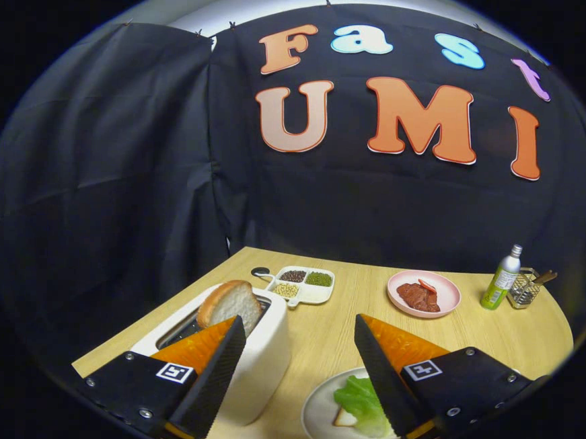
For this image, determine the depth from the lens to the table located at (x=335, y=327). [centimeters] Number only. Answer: 39.3
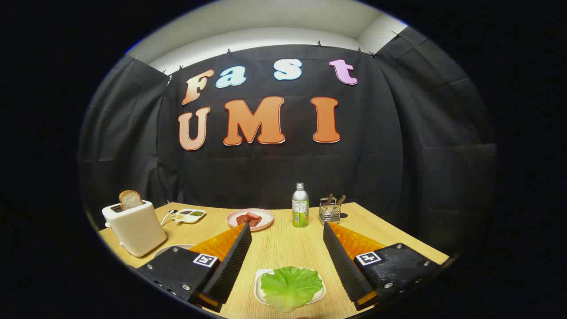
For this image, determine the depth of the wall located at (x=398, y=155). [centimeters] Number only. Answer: 66.7
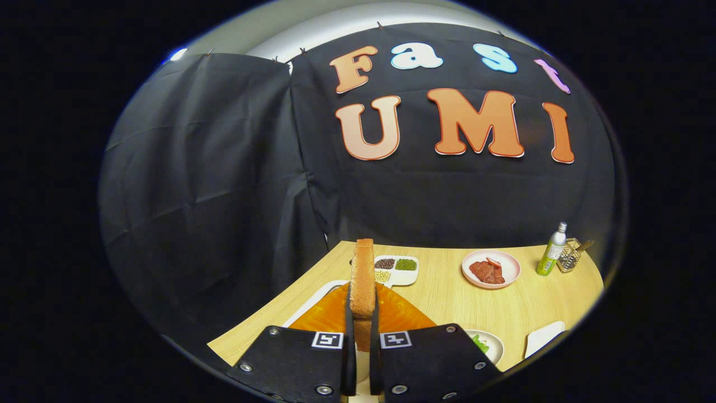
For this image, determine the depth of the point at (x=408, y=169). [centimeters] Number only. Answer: 74.6
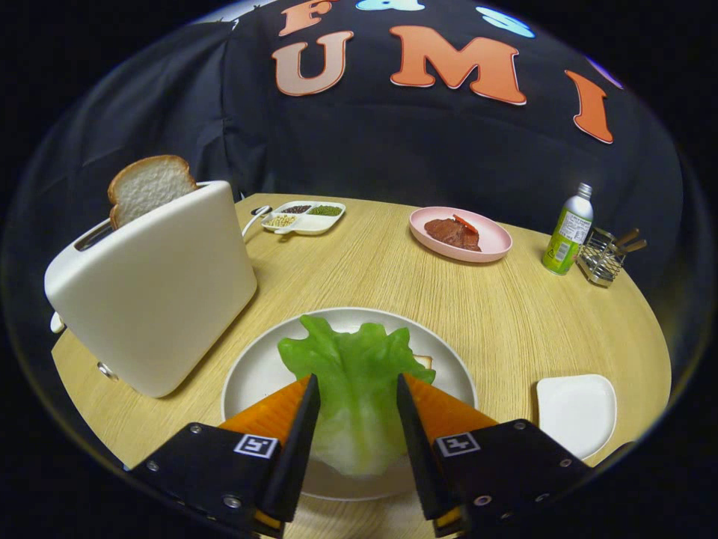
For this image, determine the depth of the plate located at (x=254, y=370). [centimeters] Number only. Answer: 18.3
